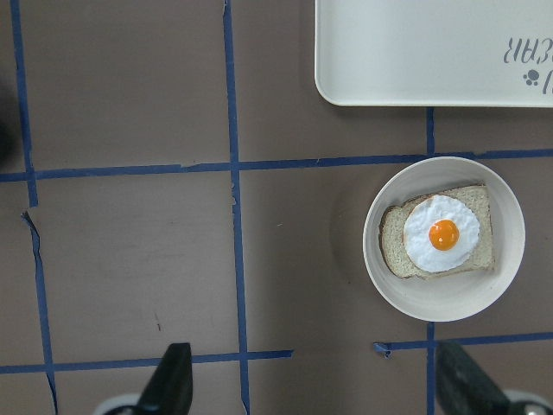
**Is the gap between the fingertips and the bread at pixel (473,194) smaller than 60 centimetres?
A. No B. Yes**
B

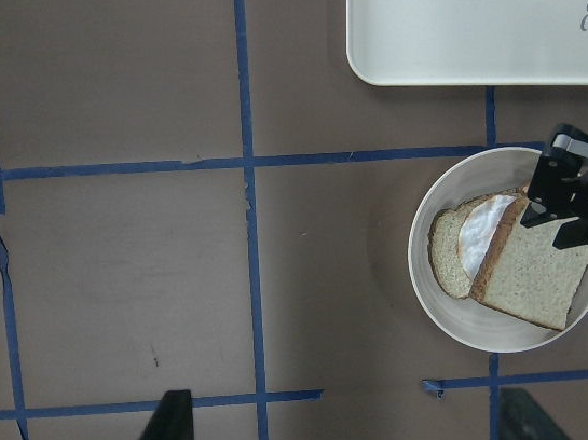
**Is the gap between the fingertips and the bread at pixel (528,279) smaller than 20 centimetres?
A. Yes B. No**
B

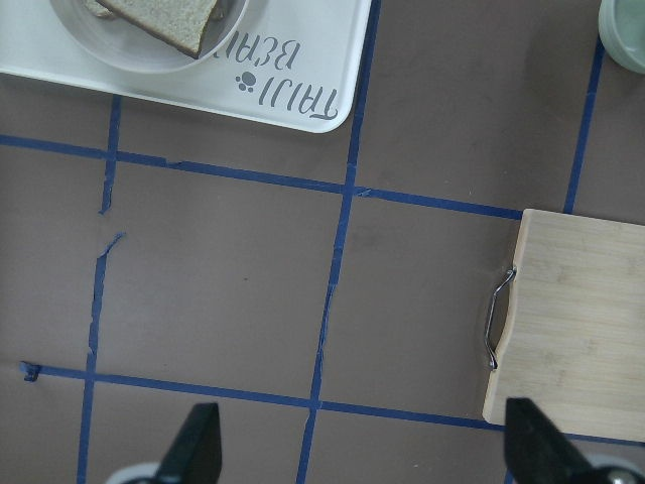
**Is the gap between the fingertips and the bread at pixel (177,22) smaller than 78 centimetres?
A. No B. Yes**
B

